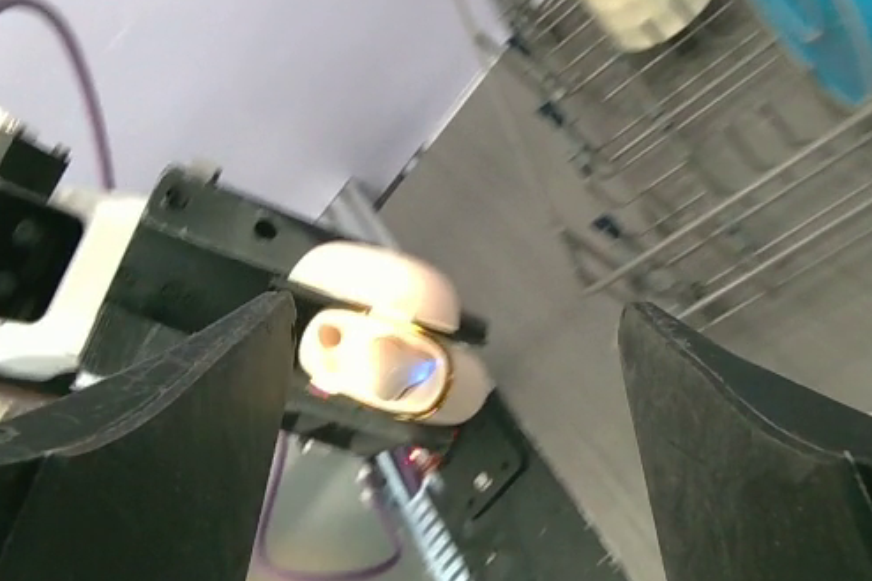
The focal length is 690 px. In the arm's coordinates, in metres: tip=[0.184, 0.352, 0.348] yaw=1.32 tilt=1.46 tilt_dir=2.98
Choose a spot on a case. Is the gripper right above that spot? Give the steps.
Case: pixel (380, 352)
Going straight down, the gripper lands at: (851, 517)
Offset right in the picture ≈ -0.030 m
Offset up in the picture ≈ 0.002 m
Picture right, in the arm's axes = (cos(yaw), sin(yaw)) = (cos(1.32), sin(1.32)) = (0.248, 0.969)
Picture up, in the arm's axes = (-sin(yaw), cos(yaw)) = (-0.969, 0.248)
Move = offset right × picture right + offset up × picture up = -0.030 × (0.248, 0.969) + 0.002 × (-0.969, 0.248) = (-0.009, -0.029) m
Target = tip + move = (0.184, 0.352) + (-0.009, -0.029) = (0.175, 0.323) m
Length of the move = √((-0.009)² + (-0.029)²) = 0.030 m
Lined up (within 0.02 m)? 0.030 ≥ 0.02, so no
